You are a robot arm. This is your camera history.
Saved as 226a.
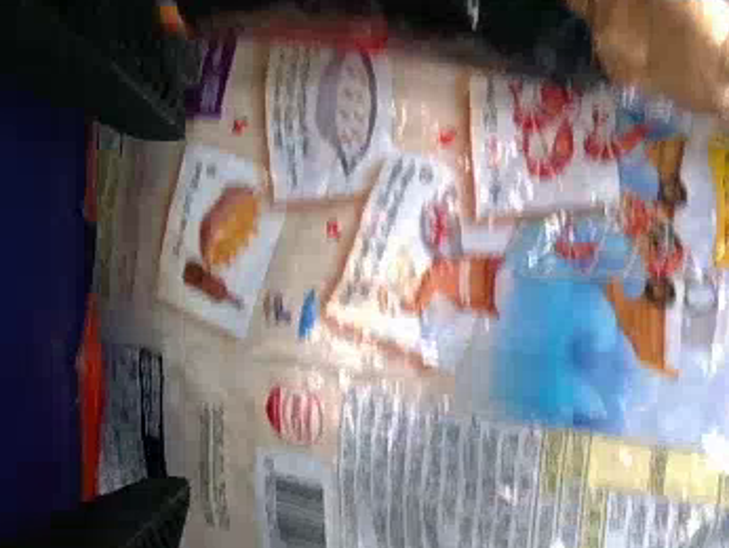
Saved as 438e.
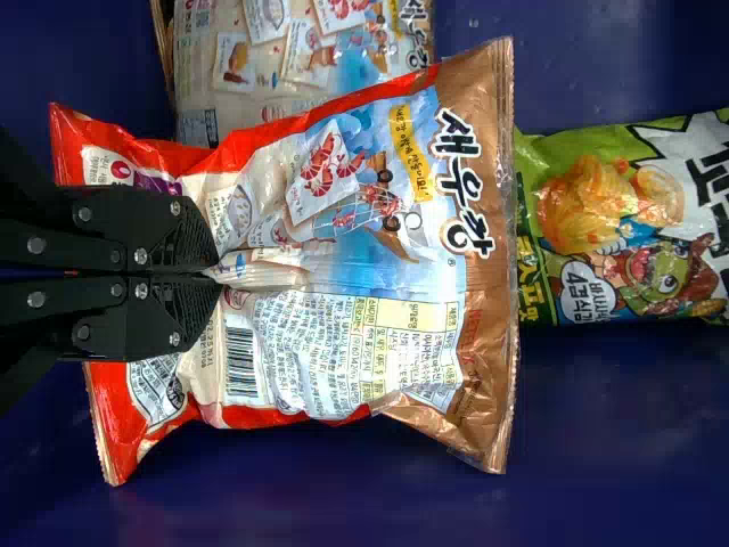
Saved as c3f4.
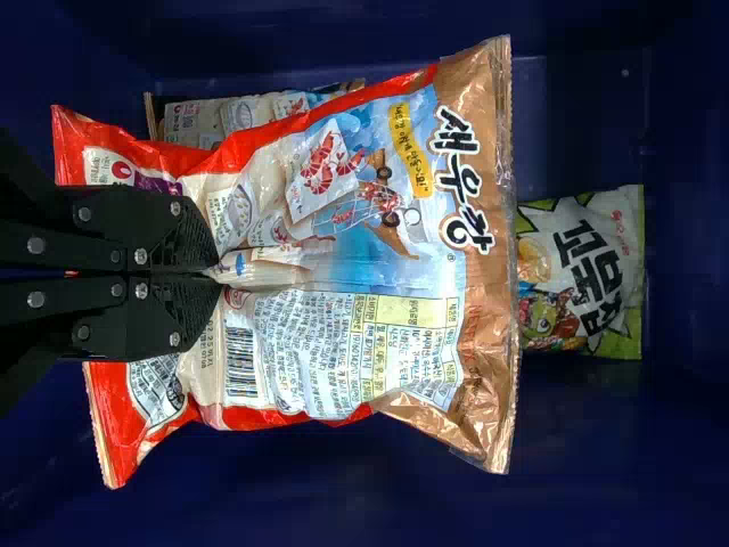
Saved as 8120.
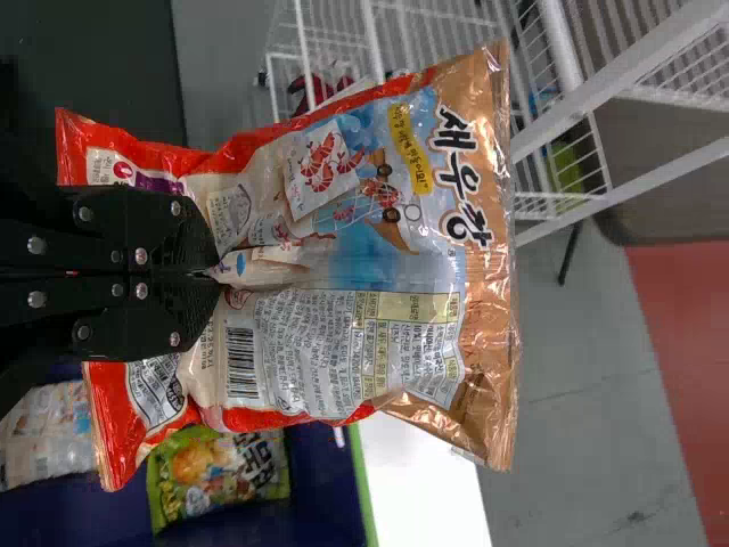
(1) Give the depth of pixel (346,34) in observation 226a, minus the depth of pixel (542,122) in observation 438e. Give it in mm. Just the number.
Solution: -86
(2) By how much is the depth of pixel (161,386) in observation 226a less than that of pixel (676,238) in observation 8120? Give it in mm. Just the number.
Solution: 410
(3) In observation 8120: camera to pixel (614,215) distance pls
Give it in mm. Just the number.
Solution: 591
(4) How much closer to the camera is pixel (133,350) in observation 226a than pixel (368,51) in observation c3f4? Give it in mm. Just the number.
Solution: 47
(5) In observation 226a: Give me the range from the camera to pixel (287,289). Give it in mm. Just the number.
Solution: 193
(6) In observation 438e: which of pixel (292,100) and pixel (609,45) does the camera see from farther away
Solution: pixel (609,45)
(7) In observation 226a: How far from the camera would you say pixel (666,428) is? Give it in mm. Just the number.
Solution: 157
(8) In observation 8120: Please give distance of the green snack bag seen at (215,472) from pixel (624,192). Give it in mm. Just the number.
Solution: 556
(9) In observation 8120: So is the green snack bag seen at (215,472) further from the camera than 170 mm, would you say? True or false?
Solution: True
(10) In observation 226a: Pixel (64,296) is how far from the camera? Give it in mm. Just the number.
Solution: 257
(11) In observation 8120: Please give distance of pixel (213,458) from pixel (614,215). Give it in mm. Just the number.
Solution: 558
